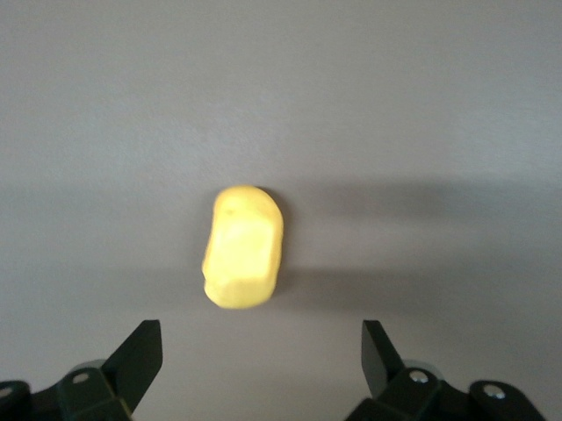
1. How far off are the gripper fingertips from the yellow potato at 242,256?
7.1 cm
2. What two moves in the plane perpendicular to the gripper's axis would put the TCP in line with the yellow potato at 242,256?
1.7 cm to the left; 2.9 cm up
